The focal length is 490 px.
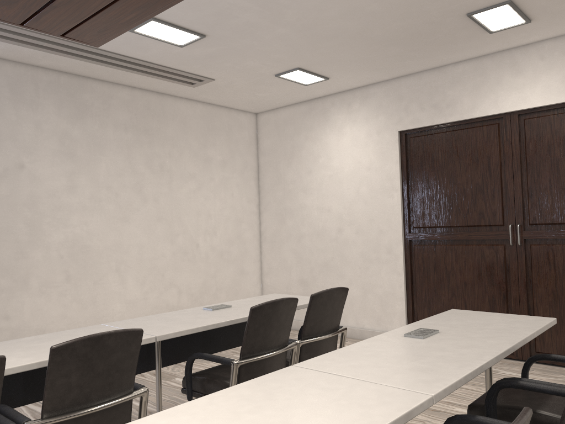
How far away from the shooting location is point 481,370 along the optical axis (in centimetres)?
181

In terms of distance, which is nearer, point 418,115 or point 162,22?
point 162,22

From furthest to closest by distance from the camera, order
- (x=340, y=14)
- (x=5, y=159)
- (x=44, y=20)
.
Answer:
(x=5, y=159) → (x=340, y=14) → (x=44, y=20)

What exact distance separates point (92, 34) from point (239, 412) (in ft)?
7.68

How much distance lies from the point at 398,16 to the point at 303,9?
0.77 m

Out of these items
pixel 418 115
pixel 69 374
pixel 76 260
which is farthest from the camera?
pixel 418 115

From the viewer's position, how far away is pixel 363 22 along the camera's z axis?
12.8 feet

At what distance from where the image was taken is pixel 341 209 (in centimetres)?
588

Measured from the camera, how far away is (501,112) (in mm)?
4650

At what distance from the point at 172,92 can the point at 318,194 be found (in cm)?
213

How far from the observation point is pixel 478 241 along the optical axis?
4.85 meters

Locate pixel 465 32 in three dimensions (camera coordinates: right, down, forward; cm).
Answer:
(156, -153, 416)

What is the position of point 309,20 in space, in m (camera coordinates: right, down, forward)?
(0.21, -1.50, 3.83)

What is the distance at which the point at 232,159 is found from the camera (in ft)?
21.2

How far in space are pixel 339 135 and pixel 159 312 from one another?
2.94 metres

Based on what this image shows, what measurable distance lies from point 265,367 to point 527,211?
10.4 feet

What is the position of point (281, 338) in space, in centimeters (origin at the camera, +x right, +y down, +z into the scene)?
(-1, 70, 272)

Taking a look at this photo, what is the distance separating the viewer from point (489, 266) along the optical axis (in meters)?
4.77

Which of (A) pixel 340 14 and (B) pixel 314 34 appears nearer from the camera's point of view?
(A) pixel 340 14

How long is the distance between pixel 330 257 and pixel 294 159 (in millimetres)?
1361

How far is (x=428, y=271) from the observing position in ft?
17.0

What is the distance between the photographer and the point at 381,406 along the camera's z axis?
143 centimetres

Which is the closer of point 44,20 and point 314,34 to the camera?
point 44,20
